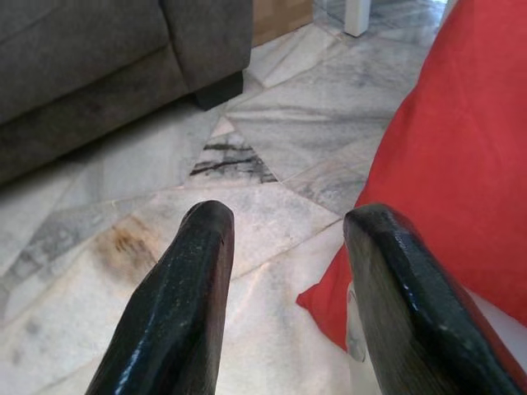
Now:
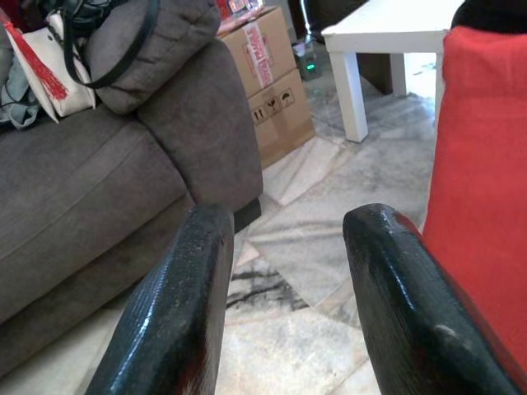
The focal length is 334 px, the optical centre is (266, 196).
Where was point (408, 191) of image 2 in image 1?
[394, 91]
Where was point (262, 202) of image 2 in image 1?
[245, 80]
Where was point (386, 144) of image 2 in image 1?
[383, 43]
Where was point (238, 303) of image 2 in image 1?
[208, 170]
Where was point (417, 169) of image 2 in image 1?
[408, 72]
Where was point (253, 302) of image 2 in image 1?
[223, 171]
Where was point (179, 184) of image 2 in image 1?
[161, 30]
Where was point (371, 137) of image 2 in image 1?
[370, 33]
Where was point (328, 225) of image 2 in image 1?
[309, 112]
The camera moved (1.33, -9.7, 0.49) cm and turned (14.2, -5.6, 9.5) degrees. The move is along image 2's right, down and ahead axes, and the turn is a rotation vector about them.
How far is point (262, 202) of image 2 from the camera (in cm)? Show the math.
In image 1: (245, 80)
Lens distortion: small
With the camera's turn undone = (245, 80) rotated by (-14.2, 5.6, -9.5) degrees = (267, 169)
Shift in y = 169 - 202 = -33 px
Pixels from centre = 169 - 196 = -27 px
Depth = (focal length × move down - pixels from centre × move ahead) / shift = (334 × (-9.7) - (-27) × 0.49) / (-33) = (-3239.8 - (-13.23)) / (-33) = -3226.57 / (-33) = 97.8 cm
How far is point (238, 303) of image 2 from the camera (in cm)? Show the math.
In image 1: (208, 170)
Lens distortion: small
With the camera's turn undone = (208, 170) rotated by (-14.2, 5.6, -9.5) degrees = (244, 260)
Shift in y = 260 - 303 = -43 px
Pixels from centre = 260 - 196 = 64 px
Depth = (focal length × move down - pixels from centre × move ahead) / shift = (334 × (-9.7) - 64 × 0.49) / (-43) = (-3239.8 - 31.36) / (-43) = -3271.16 / (-43) = 76.1 cm
